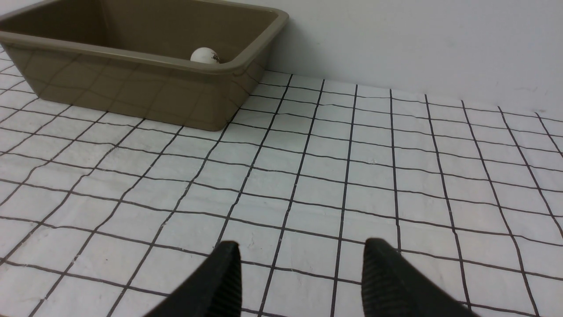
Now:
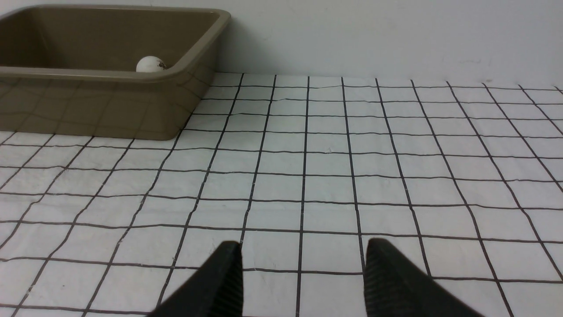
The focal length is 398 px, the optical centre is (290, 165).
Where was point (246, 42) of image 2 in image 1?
[300, 44]
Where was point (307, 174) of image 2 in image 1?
[349, 182]
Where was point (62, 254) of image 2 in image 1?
[107, 228]
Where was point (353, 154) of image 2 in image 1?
[397, 168]
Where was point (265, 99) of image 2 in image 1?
[311, 102]
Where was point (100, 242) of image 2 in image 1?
[145, 222]
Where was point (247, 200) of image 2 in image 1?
[288, 201]
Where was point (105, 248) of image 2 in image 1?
[148, 229]
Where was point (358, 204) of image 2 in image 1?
[399, 219]
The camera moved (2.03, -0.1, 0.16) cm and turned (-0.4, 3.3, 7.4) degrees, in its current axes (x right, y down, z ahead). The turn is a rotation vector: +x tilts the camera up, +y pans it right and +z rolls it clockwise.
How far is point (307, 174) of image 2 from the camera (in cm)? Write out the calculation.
Same point in image 1: (349, 182)
Lens distortion: small
Without the rotation = (349, 182) rotated by (0.4, -3.3, -7.4) degrees = (327, 173)
Disparity in x = 327 - 307 = 20 px
Pixels from centre = 327 - 290 = 37 px
Depth = (focal length · move right - pixels from centre · move ahead) / disparity = (398 · 2.03 - 37 · 0.16) / 20 = (807.94 - 5.92) / 20 = 802.02 / 20 = 40.1 cm
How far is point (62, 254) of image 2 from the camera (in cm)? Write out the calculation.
Same point in image 1: (107, 228)
Lens distortion: small
Without the rotation = (107, 228) rotated by (0.4, -3.3, -7.4) degrees = (89, 252)
Disparity in x = 89 - 62 = 27 px
Pixels from centre = 89 - 290 = -201 px
Depth = (focal length · move right - pixels from centre · move ahead) / disparity = (398 · 2.03 - (-201) · 0.16) / 27 = (807.94 - (-32.16)) / 27 = 840.1 / 27 = 31.1 cm
